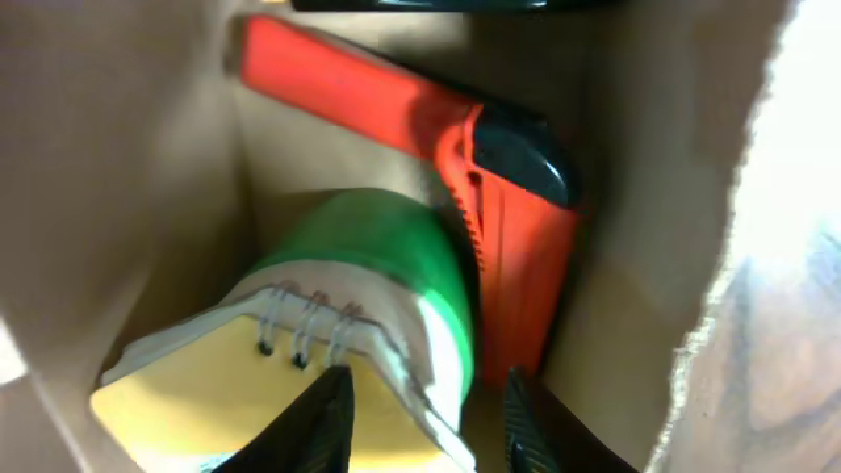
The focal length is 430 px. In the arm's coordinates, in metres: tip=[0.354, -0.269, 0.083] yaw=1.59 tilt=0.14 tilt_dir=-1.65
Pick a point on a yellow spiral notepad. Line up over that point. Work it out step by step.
Yellow spiral notepad: at (212, 396)
Where the gripper would land: (434, 306)
Error right in the image ≈ -0.052 m
Error up in the image ≈ -0.010 m
Image right, in the arm's axes = (cos(yaw), sin(yaw)) = (cos(1.59), sin(1.59)) = (-0.019, 1.000)
Image up, in the arm's axes = (-sin(yaw), cos(yaw)) = (-1.000, -0.019)
Move = error right × image right + error up × image up = -0.052 × (-0.019, 1.000) + (-0.010) × (-1.000, -0.019) = (0.011, -0.052) m
Target = tip + move = (0.354, -0.269) + (0.011, -0.052) = (0.365, -0.321) m
Length of the move = √(0.011² + (-0.052)²) = 0.053 m
Lined up before moving (within 0.02 m)? 0.053 ≥ 0.02, so no
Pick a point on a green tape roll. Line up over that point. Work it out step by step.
Green tape roll: at (396, 243)
Where the gripper would land: (434, 306)
Error right in the image ≈ -0.015 m
Error up in the image ≈ 0.010 m
Image right, in the arm's axes = (cos(yaw), sin(yaw)) = (cos(1.59), sin(1.59)) = (-0.019, 1.000)
Image up, in the arm's axes = (-sin(yaw), cos(yaw)) = (-1.000, -0.019)
Move = error right × image right + error up × image up = -0.015 × (-0.019, 1.000) + 0.010 × (-1.000, -0.019) = (-0.010, -0.015) m
Target = tip + move = (0.354, -0.269) + (-0.010, -0.015) = (0.344, -0.284) m
Length of the move = √((-0.010)² + (-0.015)²) = 0.018 m
Lined up before moving (within 0.02 m)? 0.018 < 0.02, so yes
